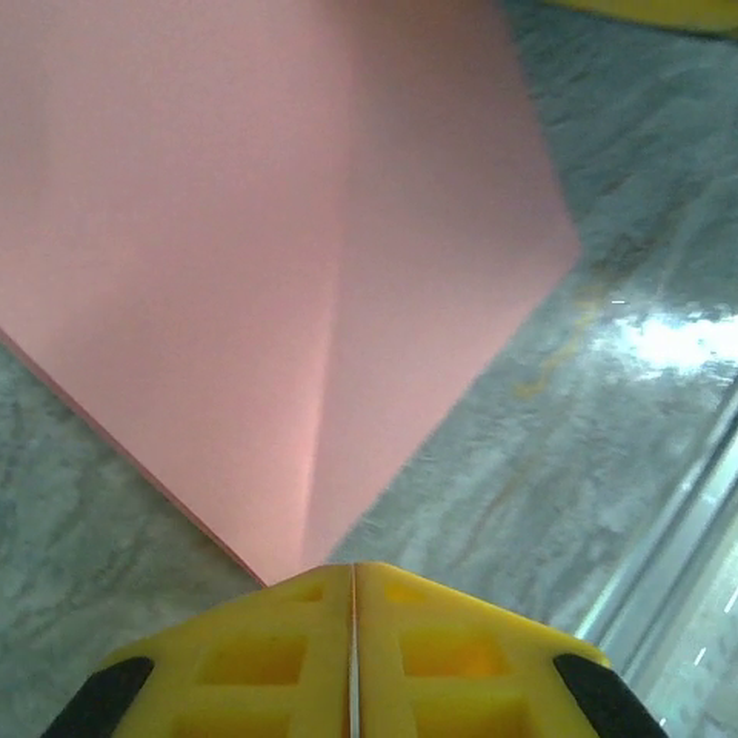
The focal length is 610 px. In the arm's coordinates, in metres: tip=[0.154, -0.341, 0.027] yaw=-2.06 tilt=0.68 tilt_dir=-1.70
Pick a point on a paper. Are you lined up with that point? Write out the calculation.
Paper: at (274, 231)
Spot straight below the gripper: (296, 555)
Gap right in the image ~ -0.003 m
Gap up in the image ~ 0.055 m
Image right, in the arm's axes = (cos(yaw), sin(yaw)) = (cos(-2.06), sin(-2.06)) = (-0.470, -0.883)
Image up, in the arm's axes = (-sin(yaw), cos(yaw)) = (0.883, -0.470)
Move = gap right * image right + gap up * image up = -0.003 * (-0.470, -0.883) + 0.055 * (0.883, -0.470) = (0.050, -0.023) m
New position = tip + move = (0.154, -0.341) + (0.050, -0.023) = (0.204, -0.364) m
Length of the move = sqrt(0.050**2 + (-0.023)**2) = 0.055 m
Lined up (within 0.02 m)? 0.055 >= 0.02, so no
